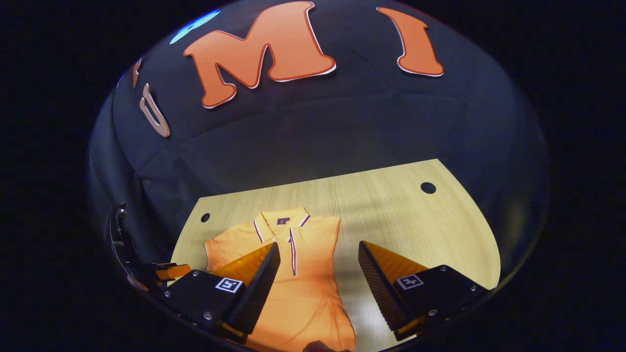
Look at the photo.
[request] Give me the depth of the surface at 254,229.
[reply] Roughly 42.3 centimetres
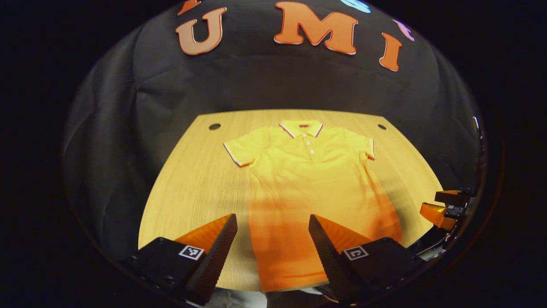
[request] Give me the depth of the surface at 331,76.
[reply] Roughly 53.4 centimetres
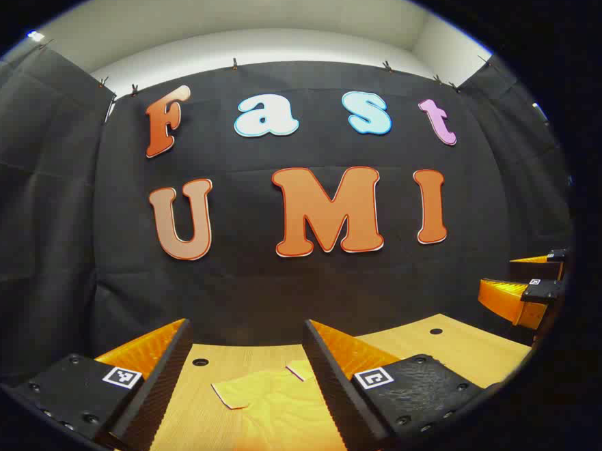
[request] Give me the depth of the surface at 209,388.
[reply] Roughly 39.3 centimetres
